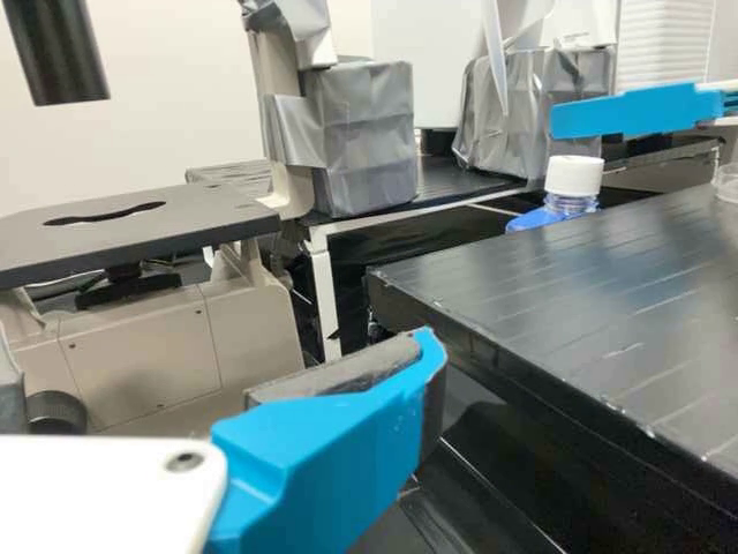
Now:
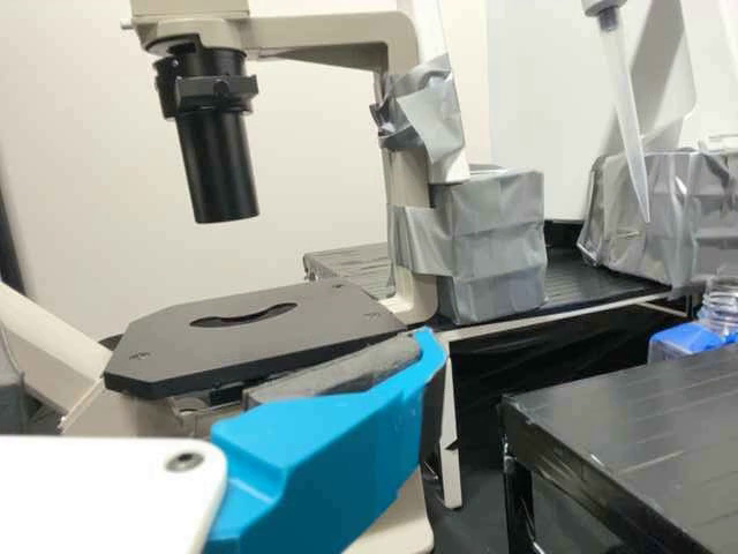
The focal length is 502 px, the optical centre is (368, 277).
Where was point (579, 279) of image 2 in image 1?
[452, 180]
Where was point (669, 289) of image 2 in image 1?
[525, 182]
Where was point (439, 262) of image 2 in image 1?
[312, 153]
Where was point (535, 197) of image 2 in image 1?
[405, 90]
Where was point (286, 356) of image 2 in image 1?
[149, 244]
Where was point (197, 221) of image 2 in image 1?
[36, 103]
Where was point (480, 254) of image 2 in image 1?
[352, 145]
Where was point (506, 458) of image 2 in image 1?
[370, 325]
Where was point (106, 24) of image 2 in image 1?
out of view
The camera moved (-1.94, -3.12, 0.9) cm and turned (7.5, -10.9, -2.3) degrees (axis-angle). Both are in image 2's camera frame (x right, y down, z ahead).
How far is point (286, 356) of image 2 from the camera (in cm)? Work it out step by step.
In image 1: (149, 244)
Lens distortion: small
Without the rotation = (149, 244) rotated by (-7.5, 10.9, 2.3) degrees = (255, 304)
Disparity in y = 304 - 356 = -52 px
Pixels from centre = 304 - 277 = 27 px
Depth = (focal length * move down - pixels from centre * move ahead) / disparity = (502 * (-3.12) - 27 * 0.9) / (-52) = (-1566.24 - 24.3) / (-52) = -1590.54 / (-52) = 30.6 cm
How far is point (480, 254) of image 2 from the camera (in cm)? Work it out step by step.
In image 1: (352, 145)
Lens distortion: small
Without the rotation = (352, 145) rotated by (-7.5, 10.9, 2.3) degrees = (451, 214)
Disparity in y = 214 - 254 = -40 px
Pixels from centre = 214 - 277 = -63 px
Depth = (focal length * move down - pixels from centre * move ahead) / disparity = (502 * (-3.12) - (-63) * 0.9) / (-40) = (-1566.24 - (-56.7)) / (-40) = -1509.54 / (-40) = 37.7 cm
